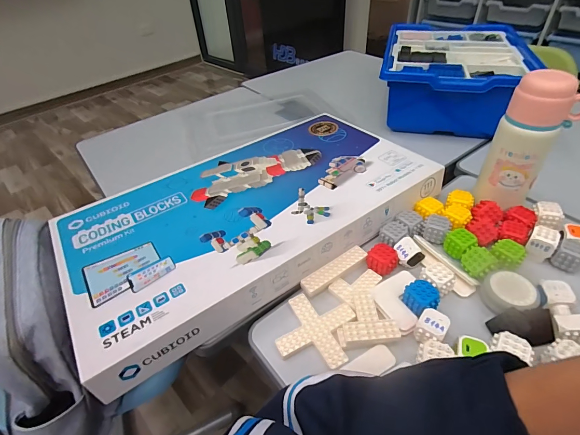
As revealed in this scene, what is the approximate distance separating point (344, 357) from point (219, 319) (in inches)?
5.92

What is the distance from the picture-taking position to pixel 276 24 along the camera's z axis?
2.107 m

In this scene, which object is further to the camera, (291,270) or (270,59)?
(270,59)

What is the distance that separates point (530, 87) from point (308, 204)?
32.0 centimetres

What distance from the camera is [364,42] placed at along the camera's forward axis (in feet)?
6.526

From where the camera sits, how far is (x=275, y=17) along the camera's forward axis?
82.00 inches

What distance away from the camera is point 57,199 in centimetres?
170.5

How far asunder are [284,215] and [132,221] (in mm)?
229

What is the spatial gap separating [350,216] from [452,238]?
14.5 centimetres

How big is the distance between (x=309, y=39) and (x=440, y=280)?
209.4 cm

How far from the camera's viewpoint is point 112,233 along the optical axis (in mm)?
474

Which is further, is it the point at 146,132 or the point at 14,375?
the point at 146,132

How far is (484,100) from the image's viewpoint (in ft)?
2.162

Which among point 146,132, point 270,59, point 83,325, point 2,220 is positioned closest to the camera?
point 83,325

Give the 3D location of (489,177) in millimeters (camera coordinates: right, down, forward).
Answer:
(302, -61, 497)

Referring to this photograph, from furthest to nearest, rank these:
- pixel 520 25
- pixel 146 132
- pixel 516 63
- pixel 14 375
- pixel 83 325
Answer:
pixel 520 25, pixel 146 132, pixel 516 63, pixel 14 375, pixel 83 325

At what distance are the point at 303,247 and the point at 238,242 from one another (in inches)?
3.44

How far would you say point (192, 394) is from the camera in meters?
0.917

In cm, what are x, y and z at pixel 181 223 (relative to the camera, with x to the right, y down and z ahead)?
(-15.8, 0.9, 48.1)

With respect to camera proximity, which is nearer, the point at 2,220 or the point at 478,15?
the point at 2,220

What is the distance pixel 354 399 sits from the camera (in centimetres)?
26.3

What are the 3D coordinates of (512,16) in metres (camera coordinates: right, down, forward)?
(1.202, -1.082, 1.780)

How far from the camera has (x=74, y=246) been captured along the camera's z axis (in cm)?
45.4
